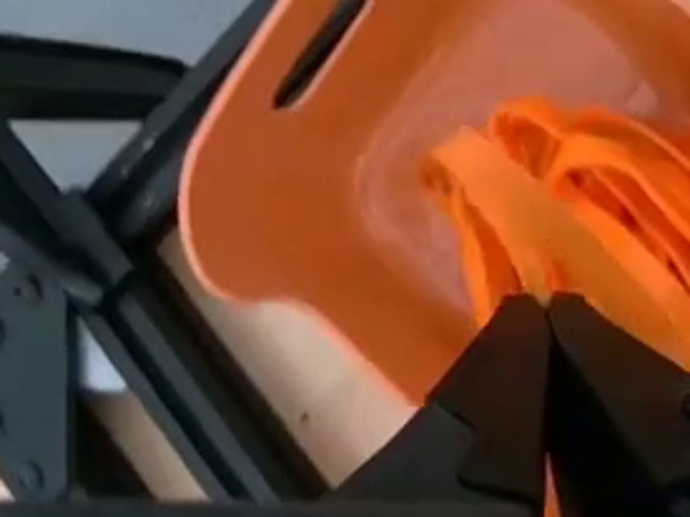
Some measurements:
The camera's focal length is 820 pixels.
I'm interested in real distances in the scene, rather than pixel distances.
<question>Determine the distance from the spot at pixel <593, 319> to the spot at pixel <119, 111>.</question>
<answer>23 centimetres</answer>
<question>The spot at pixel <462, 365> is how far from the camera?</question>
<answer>8 centimetres</answer>
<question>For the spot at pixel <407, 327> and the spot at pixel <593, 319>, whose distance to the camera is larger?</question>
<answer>The spot at pixel <407, 327></answer>
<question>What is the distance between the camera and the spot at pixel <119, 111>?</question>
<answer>29 centimetres</answer>
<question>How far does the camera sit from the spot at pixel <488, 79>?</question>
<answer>19 centimetres</answer>
